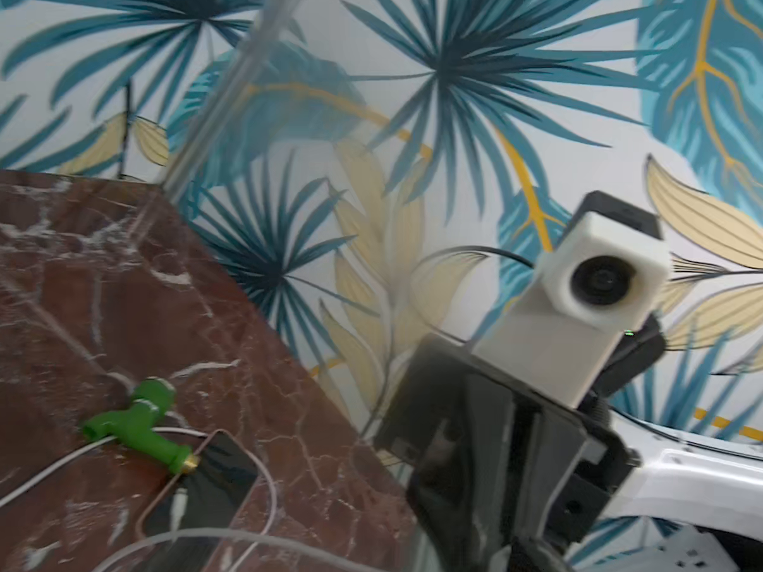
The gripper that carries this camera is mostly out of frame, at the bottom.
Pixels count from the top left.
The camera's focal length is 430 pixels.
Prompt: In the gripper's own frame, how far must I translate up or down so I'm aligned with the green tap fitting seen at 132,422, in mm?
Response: 183 mm down

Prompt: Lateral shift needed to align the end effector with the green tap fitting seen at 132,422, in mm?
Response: 208 mm left

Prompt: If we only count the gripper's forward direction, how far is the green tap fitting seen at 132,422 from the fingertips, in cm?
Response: about 26.1 cm

